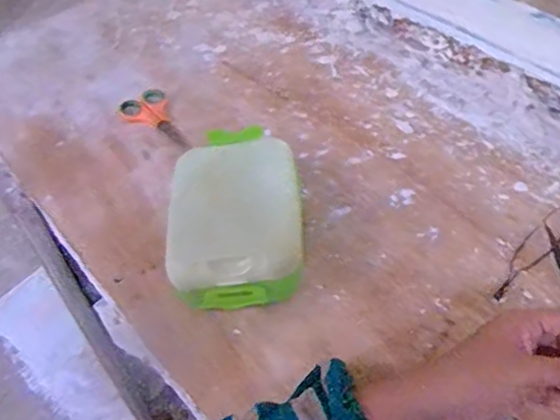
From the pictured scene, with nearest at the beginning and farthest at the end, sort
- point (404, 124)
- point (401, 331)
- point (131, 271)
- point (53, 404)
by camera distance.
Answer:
point (401, 331)
point (131, 271)
point (404, 124)
point (53, 404)

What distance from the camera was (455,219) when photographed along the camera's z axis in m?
0.569

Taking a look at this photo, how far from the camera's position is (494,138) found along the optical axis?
2.107ft

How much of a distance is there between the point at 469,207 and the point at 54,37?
0.597 metres

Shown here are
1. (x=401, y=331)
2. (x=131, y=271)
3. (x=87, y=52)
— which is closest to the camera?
(x=401, y=331)

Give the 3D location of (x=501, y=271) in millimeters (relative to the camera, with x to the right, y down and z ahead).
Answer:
(194, 54, 524)

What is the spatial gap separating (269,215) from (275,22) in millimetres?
412

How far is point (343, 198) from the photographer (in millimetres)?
598

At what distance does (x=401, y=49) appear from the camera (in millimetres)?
763

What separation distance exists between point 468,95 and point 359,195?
20.5cm

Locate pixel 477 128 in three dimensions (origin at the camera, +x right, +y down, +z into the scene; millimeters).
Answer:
(216, -89, 655)

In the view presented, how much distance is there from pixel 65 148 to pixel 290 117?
0.845ft

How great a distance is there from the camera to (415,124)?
66.5 centimetres

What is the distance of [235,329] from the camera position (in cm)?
50.8

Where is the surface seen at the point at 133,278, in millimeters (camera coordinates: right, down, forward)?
(-137, 64, 560)

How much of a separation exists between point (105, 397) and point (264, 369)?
1.020 m

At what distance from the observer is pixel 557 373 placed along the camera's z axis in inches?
15.37

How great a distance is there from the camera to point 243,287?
487 mm

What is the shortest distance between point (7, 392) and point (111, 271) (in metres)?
1.064

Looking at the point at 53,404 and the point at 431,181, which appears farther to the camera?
the point at 53,404

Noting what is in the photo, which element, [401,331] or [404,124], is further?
[404,124]

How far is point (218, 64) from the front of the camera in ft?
2.521

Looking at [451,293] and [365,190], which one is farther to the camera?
[365,190]
